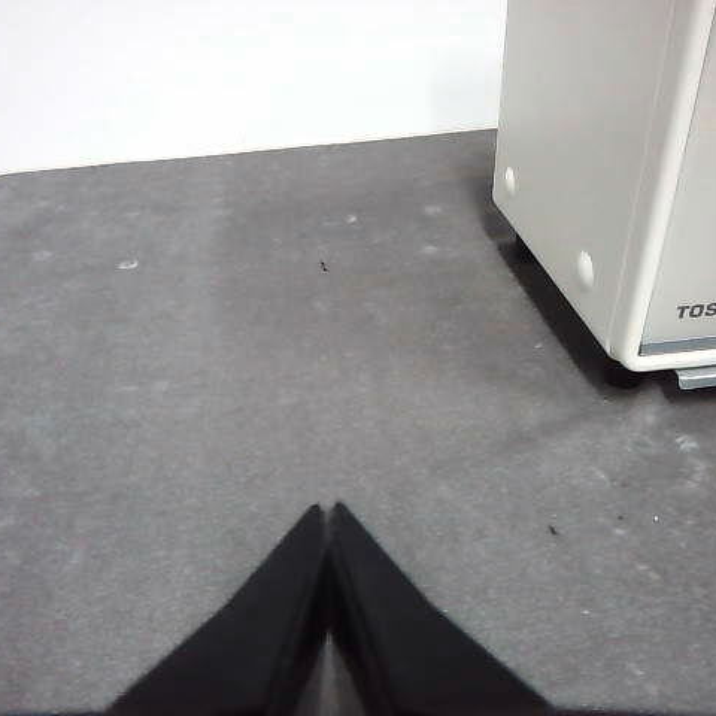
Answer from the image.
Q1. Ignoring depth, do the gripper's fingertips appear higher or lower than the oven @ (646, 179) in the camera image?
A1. lower

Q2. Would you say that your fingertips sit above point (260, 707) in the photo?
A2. yes

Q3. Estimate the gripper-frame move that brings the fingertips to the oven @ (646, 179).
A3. right: 123 millimeters, up: 43 millimeters and forward: 169 millimeters

